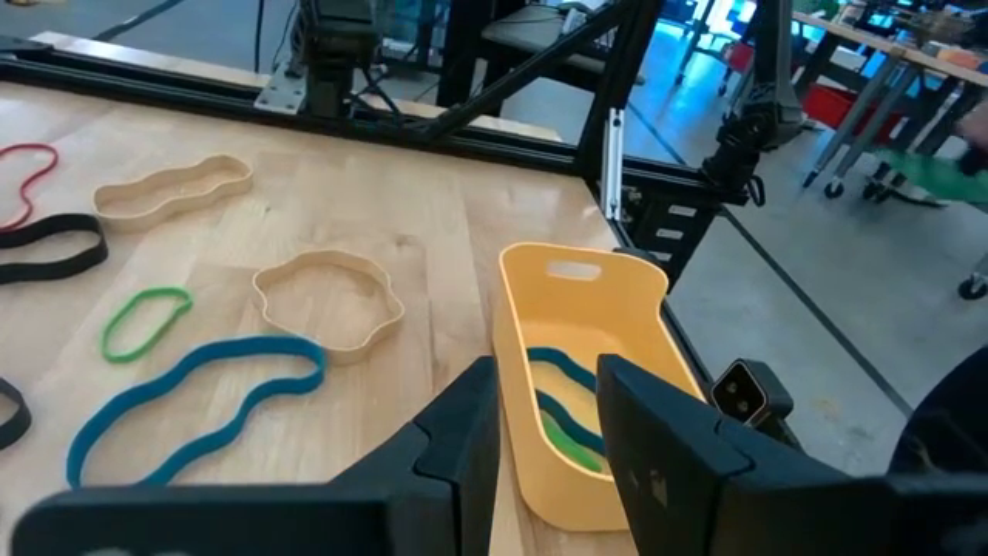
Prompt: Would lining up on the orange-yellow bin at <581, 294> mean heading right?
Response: yes

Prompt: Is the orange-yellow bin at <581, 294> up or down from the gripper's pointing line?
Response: down

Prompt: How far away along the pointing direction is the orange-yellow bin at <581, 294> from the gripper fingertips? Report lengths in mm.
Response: 298

